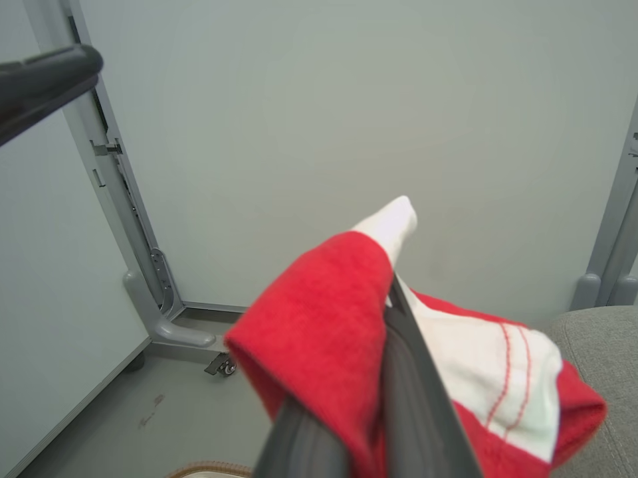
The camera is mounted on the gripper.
Q: How far away does point (173, 166) sit from the point where this was shot?
A: I'd say 729 mm.
Q: Tell me how far it is between point (173, 166) and point (28, 257).
A: Close to 295 mm.
Q: Report the depth value at point (252, 445).
A: About 610 mm from the camera.
Q: Point (282, 202) is less than 310 mm from camera, true? Answer yes or no.
A: no
Q: i need the depth for point (421, 45)
A: Looks like 490 mm.
